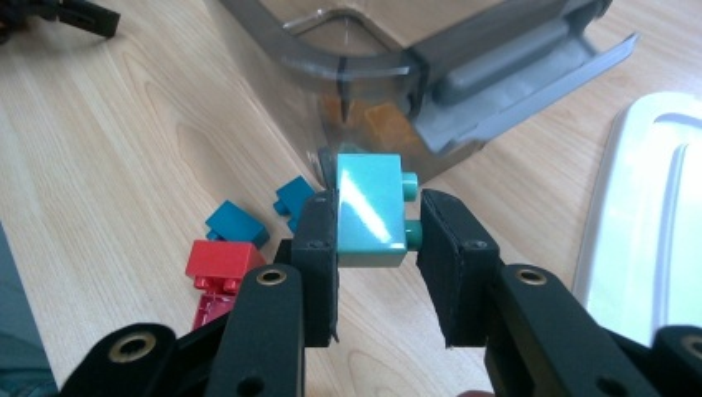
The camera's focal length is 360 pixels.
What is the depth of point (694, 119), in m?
0.241
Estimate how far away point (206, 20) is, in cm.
32.9
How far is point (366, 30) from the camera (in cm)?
31.3
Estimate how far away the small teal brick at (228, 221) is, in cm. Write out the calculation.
Physical span: about 3.3 cm
Endpoints: (210, 218), (264, 227)
Span in the image = sqrt((264 - 210)^2 + (227 - 218)^2) = 55 px
Distance from the camera = focal length * physical span / span in the image = 360 * 3.3 / 55 = 21.6 cm
